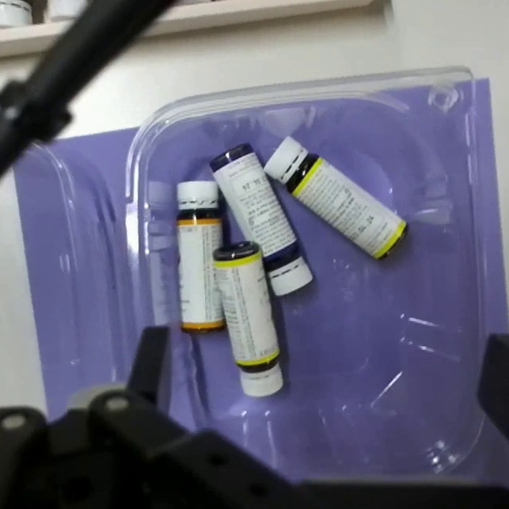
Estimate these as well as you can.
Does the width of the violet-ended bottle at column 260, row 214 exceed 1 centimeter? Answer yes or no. yes
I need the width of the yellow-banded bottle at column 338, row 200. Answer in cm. 2.4 centimeters
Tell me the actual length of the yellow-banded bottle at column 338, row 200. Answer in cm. 7.6 centimeters
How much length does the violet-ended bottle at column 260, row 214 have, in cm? 7.9 centimeters
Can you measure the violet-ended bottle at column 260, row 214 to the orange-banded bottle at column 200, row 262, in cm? 3.9 centimeters
